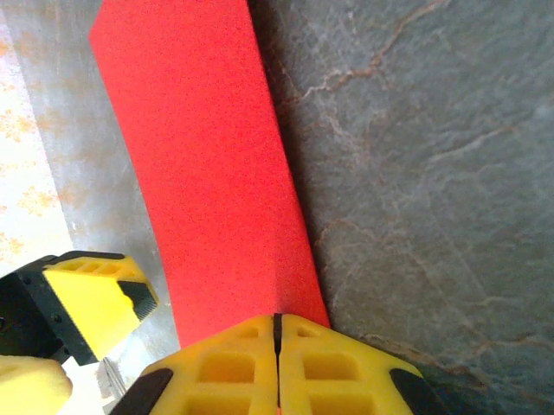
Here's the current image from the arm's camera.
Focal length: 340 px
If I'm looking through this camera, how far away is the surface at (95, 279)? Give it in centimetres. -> That's 16.7 centimetres.
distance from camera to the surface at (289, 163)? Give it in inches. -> Approximately 3.1 inches.
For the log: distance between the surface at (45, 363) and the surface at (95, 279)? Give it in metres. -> approx 0.060 metres
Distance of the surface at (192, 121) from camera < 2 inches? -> nope
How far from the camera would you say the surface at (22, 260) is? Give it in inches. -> Looks like 23.6 inches.
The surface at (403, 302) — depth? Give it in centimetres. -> About 6.3 centimetres from the camera.
